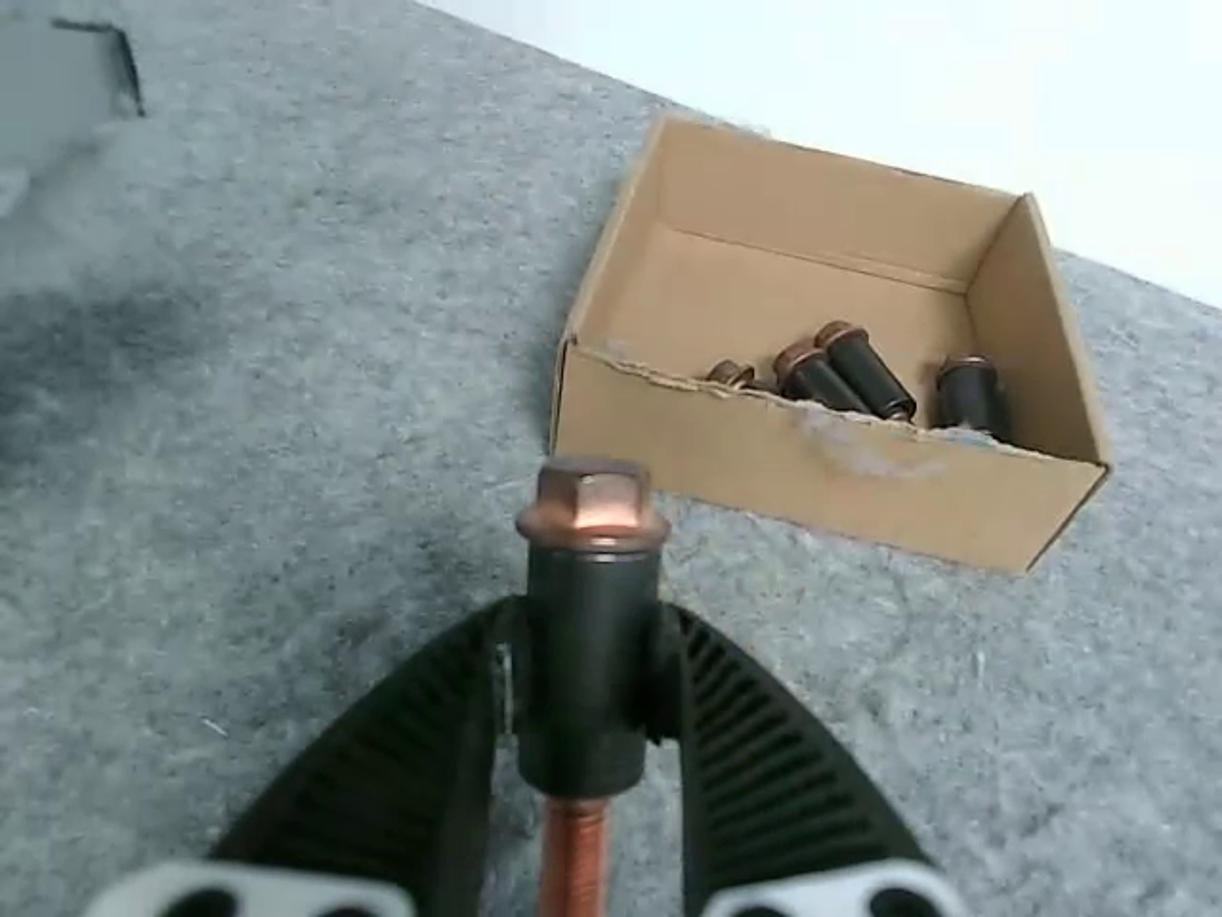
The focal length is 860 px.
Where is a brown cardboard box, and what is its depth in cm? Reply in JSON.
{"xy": [745, 239], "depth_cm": 36.6}
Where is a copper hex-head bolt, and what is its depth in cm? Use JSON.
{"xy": [592, 505], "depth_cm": 10.9}
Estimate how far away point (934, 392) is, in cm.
31.6
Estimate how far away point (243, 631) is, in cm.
21.3
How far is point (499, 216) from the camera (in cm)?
36.1
